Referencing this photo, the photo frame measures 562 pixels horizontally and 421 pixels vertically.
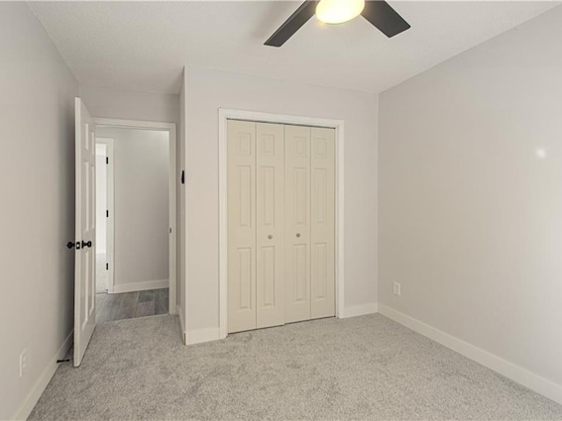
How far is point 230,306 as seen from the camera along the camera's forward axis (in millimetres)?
2859

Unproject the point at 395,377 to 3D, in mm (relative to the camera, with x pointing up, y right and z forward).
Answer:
(-1143, 782, 2152)

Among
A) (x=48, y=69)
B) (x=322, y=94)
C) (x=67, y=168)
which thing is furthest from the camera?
(x=322, y=94)

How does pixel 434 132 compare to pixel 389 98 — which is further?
pixel 389 98

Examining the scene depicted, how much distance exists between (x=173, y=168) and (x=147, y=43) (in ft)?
4.59

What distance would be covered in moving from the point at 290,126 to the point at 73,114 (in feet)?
6.47

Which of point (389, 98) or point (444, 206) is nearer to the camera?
point (444, 206)

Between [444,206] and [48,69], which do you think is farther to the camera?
[444,206]

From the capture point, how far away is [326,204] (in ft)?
10.7

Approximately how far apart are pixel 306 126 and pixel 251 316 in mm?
1934

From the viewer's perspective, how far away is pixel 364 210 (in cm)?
339

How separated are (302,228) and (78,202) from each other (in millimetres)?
1951

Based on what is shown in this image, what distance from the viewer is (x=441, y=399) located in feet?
6.32

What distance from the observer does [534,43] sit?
204 centimetres

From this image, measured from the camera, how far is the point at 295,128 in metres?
3.07

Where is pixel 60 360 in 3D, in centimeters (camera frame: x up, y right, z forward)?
(-109, -161, 221)

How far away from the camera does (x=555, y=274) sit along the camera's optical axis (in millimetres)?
1960

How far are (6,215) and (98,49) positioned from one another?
1.47 meters

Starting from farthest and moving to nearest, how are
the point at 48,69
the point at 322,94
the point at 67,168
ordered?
the point at 322,94 → the point at 67,168 → the point at 48,69

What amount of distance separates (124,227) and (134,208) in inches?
11.4

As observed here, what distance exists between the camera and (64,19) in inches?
75.4

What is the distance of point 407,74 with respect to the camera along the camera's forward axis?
291cm

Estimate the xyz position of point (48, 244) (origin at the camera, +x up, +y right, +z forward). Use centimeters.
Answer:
(-23, -157, 204)
